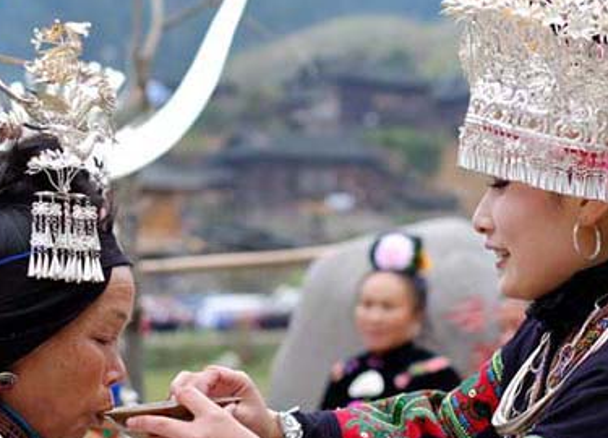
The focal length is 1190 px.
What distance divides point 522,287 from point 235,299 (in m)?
19.6

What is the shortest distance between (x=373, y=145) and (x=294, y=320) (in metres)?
18.9

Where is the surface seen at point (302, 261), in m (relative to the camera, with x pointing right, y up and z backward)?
(-0.01, -0.22, -6.19)

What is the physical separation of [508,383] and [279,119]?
64.8 feet

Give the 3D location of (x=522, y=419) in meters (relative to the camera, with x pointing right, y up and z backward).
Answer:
(0.37, -0.34, -1.99)

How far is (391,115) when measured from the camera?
2292 centimetres

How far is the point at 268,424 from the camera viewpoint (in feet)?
7.39

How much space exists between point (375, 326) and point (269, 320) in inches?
621

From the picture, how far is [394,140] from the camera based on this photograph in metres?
23.7

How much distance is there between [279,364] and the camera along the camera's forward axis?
17.9 feet

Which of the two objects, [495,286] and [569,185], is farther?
[495,286]

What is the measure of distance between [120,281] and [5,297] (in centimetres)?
20

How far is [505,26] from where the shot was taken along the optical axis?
76.7 inches

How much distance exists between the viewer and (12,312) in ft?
5.75

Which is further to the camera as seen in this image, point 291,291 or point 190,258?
point 291,291

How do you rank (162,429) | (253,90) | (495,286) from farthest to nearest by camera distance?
(253,90)
(495,286)
(162,429)

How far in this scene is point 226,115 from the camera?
23.7 metres

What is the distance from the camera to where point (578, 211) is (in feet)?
6.53

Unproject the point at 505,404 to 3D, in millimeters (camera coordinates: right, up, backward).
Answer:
(361, -333, -2128)

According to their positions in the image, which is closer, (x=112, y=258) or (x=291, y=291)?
(x=112, y=258)

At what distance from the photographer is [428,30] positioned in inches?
869

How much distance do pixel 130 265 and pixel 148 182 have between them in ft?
62.7

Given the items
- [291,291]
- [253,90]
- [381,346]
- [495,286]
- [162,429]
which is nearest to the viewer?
[162,429]
